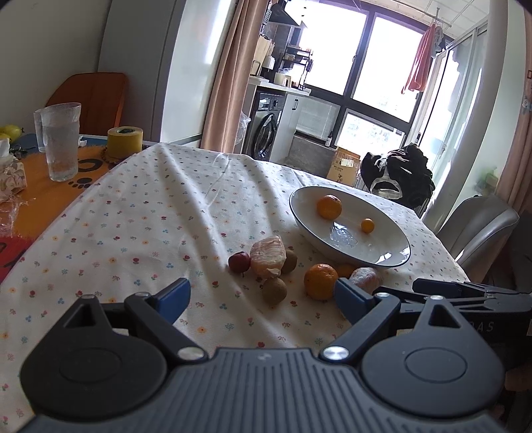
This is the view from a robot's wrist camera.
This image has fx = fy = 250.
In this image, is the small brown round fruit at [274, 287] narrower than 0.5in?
No
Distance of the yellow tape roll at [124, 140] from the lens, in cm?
It's roughly 41.3cm from the lens.
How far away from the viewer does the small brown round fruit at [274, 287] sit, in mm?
Its depth is about 232mm.
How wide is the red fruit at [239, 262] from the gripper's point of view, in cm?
It measures about 2.3cm.
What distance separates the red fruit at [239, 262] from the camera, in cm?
Estimated at 25.0cm.
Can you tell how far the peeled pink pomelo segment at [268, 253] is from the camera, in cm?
Maybe 25.8cm.
